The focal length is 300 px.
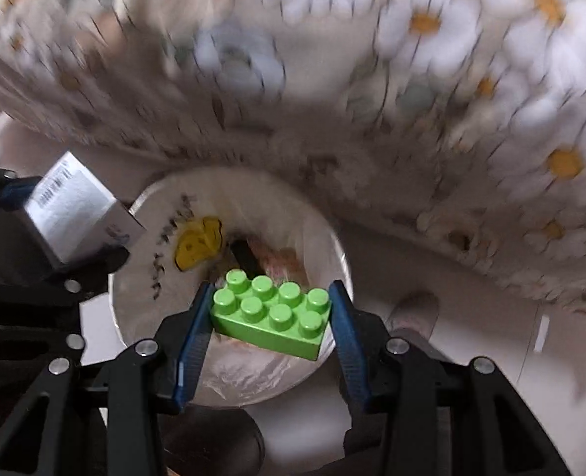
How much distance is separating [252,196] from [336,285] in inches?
9.58

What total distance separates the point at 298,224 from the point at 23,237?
29.4 cm

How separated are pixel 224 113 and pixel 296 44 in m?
0.077

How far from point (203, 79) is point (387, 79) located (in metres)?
0.098

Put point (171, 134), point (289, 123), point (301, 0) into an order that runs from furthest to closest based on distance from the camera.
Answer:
point (171, 134) → point (289, 123) → point (301, 0)

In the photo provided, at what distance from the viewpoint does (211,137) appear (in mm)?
230

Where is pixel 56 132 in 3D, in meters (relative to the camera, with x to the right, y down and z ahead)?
(-0.348, -0.150, 0.325)

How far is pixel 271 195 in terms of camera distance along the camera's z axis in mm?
318

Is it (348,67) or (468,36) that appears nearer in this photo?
(468,36)

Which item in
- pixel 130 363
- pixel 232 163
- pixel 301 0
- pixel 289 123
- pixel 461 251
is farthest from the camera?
pixel 232 163

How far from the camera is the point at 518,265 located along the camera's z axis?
22.1 centimetres

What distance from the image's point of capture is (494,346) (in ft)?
1.654

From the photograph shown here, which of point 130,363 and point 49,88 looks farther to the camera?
point 49,88

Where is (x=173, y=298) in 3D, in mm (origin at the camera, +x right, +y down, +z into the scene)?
(-178, 94, 426)

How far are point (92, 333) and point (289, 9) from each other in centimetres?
67.4

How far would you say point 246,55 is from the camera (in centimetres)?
12.5

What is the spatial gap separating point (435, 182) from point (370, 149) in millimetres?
47

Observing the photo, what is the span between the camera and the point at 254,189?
323 millimetres

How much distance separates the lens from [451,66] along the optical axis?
0.095m

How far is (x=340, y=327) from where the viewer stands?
0.330 feet

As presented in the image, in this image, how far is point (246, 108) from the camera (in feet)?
0.527

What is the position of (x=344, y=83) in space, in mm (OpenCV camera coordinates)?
(24, -68, 120)

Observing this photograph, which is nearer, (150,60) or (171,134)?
(150,60)
